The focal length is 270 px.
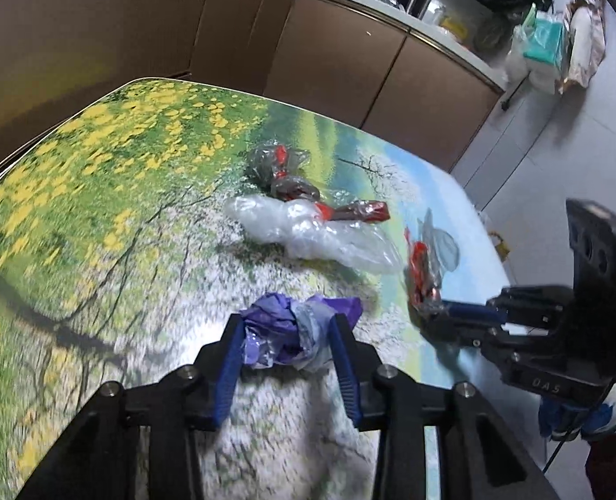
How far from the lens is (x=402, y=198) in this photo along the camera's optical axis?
0.975 feet

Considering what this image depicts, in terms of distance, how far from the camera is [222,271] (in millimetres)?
154

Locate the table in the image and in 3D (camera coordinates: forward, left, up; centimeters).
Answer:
(72, 218), at (13.1, 16.0, 2.2)

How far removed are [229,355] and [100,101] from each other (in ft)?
1.194

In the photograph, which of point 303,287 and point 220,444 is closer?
point 220,444

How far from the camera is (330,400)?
4.99 inches

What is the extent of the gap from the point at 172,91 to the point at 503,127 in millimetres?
1057

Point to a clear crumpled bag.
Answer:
(309,235)

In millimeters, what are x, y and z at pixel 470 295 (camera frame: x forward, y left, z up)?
(231, -162, -45)

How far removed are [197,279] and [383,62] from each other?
107.1cm

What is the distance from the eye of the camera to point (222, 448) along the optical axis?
0.303ft

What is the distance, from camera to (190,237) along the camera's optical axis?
0.161 meters

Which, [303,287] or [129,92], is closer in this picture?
[303,287]

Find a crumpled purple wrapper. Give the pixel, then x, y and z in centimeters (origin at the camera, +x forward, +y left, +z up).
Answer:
(292, 332), at (11.5, 0.7, -3.6)

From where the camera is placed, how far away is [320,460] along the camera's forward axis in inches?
4.06

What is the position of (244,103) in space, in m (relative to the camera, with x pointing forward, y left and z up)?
(0.326, 0.085, 0.203)

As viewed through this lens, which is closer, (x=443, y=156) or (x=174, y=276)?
(x=174, y=276)

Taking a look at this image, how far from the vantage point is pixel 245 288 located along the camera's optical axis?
153mm

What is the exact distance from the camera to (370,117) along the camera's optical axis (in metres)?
1.004

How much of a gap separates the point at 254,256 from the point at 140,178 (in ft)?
0.369
